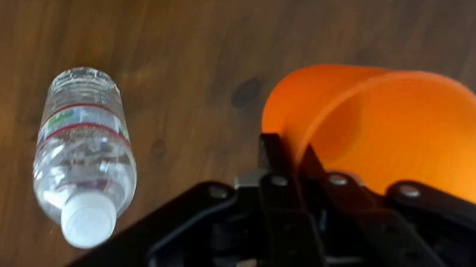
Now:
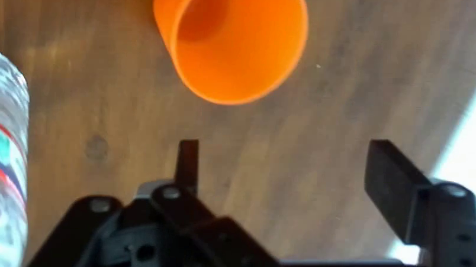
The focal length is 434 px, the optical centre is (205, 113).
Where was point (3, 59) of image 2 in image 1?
[109, 79]
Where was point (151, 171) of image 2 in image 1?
[195, 170]
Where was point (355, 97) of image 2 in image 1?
hidden
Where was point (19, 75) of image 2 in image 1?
[117, 90]
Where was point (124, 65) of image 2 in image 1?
[185, 89]
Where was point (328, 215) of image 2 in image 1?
hidden
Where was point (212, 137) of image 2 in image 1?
[243, 150]
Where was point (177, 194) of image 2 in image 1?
on the gripper
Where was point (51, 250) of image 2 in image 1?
on the gripper
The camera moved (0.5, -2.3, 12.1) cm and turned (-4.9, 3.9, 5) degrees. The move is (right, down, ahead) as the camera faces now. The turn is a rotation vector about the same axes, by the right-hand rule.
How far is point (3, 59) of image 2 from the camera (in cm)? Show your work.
Same point in image 1: (109, 79)
Lens distortion: small
Corrected for the turn = (109, 79) rotated by (4.9, -3.9, -5) degrees = (72, 50)
Parallax in x = 72 − 3 = 69 px
Pixels from centre = 72 − 205 = -133 px
Depth = (focal length × move right − pixels from centre × move ahead) / parallax = (434 × 0.5 − (-133) × 12.1) / 69 = (217 − (-1609.3)) / 69 = 1826.3 / 69 = 26.5 cm
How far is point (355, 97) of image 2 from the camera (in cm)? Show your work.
Same point in image 1: hidden, so can't triangulate
Estimated depth ≈ 41.6 cm
